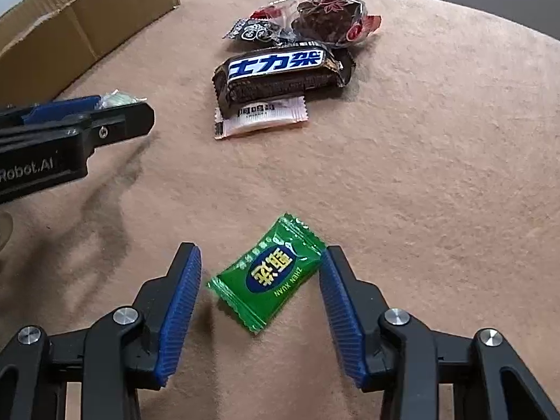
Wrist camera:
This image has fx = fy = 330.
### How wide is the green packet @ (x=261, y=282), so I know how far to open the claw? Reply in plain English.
Around 1.0 in across.

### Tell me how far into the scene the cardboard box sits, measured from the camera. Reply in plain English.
Somewhere near 8.4 in.

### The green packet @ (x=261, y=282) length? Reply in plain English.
I make the green packet @ (x=261, y=282) about 1.8 in.

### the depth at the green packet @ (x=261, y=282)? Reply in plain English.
Roughly 5.0 in from the viewpoint.

